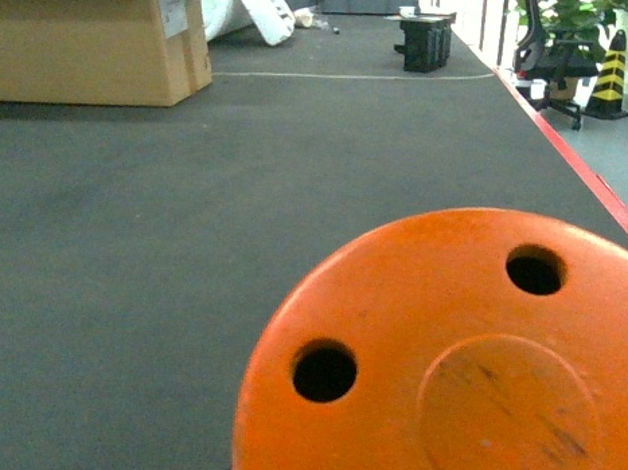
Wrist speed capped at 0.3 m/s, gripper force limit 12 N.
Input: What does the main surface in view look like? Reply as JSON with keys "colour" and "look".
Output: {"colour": "dark grey", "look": "flat and matte"}
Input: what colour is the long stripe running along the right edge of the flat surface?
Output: The stripe is red.
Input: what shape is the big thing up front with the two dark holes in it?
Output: Round, like a disc
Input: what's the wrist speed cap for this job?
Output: The wrist speed is capped at 0.3 m/s.
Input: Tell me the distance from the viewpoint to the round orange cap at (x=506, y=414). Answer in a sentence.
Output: It's 7.2 cm away.
